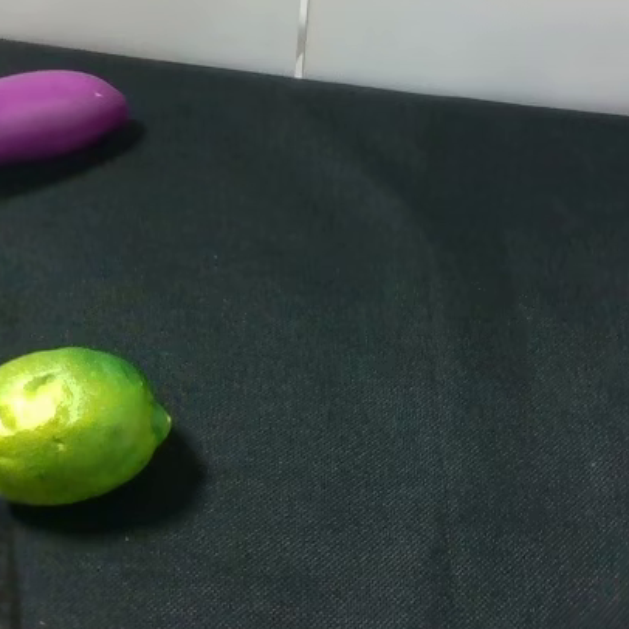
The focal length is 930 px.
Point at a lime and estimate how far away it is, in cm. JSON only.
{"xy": [58, 426], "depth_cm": 33.4}
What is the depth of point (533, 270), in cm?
49.4
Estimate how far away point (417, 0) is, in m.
0.56
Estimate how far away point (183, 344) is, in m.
0.44
